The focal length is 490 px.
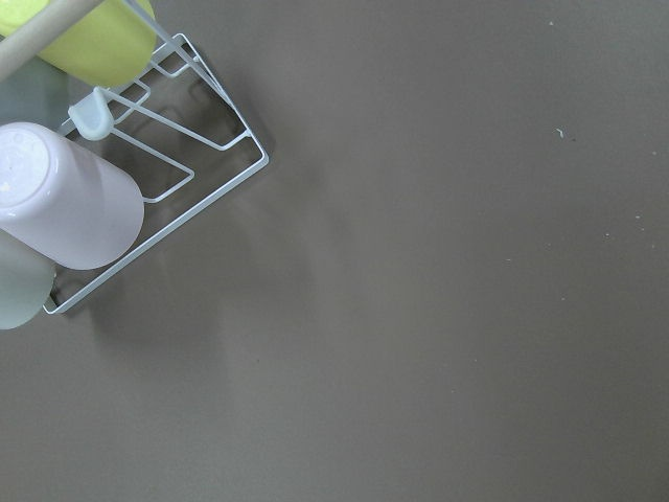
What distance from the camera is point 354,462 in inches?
15.04

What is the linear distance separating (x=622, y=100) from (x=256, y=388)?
1.191ft

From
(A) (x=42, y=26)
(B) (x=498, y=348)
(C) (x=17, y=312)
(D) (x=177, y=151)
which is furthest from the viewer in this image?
(D) (x=177, y=151)

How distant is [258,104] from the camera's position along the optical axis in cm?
40.6

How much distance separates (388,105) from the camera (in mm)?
392

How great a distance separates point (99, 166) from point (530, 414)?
34.6cm

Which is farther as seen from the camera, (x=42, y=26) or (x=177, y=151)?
(x=177, y=151)

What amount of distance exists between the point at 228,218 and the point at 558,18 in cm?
30.6

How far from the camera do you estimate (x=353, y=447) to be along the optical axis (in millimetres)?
383

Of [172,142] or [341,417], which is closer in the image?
[341,417]

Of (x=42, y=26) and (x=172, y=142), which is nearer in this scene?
(x=42, y=26)

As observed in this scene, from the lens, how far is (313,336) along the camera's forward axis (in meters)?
0.391

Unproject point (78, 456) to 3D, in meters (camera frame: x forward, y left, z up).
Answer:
(0.412, 0.218, -0.172)

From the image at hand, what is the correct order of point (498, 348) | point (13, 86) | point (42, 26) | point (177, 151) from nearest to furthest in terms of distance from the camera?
point (42, 26)
point (13, 86)
point (498, 348)
point (177, 151)

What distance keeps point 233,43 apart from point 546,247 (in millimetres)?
304

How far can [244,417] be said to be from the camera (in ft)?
1.297

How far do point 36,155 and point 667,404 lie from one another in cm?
44.5

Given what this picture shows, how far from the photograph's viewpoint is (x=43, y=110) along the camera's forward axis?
1.012ft

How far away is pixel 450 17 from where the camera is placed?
38.9 centimetres

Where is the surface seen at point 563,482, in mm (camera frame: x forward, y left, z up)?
(362, -171, -171)

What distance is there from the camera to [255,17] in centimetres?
41.0

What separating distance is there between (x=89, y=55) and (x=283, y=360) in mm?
254

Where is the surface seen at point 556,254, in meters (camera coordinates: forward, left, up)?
(0.370, -0.169, -0.001)
